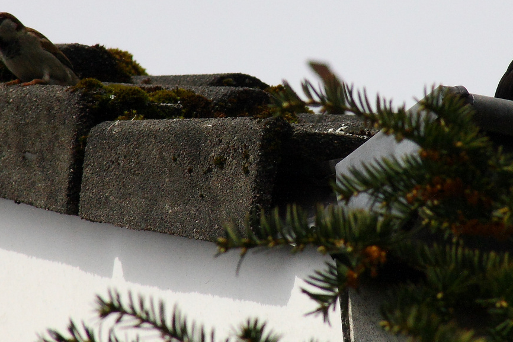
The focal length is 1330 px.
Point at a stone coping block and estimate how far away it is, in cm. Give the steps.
Pixel: (180, 173)
Opposite edges: (83, 182), (276, 163)
Size in the image = √((276 - 83)² + (182 - 163)²) = 194 px
Real size ≈ 22.3 cm
Distance from the camera = focal length · real size / size in the image = 1330 · 22.3 / 194 = 152.9 cm
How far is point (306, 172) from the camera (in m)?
1.527
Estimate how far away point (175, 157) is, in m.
1.534
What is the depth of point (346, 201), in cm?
101.9
